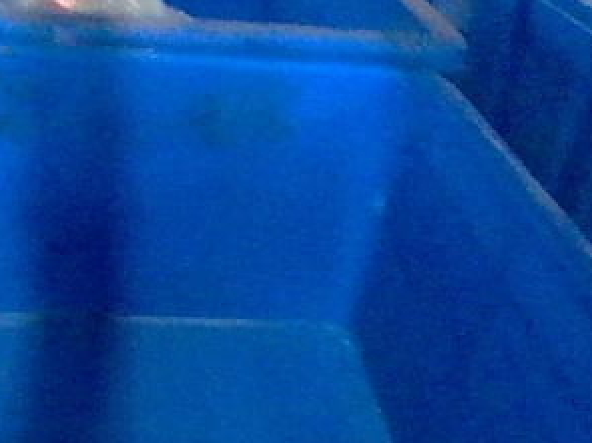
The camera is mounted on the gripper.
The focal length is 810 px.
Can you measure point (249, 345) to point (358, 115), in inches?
5.5 in

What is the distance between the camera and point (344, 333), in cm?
46.7 cm

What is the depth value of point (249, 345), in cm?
44.9 cm

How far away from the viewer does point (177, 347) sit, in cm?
43.7 cm

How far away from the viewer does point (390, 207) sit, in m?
0.429 m

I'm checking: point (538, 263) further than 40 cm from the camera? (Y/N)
N

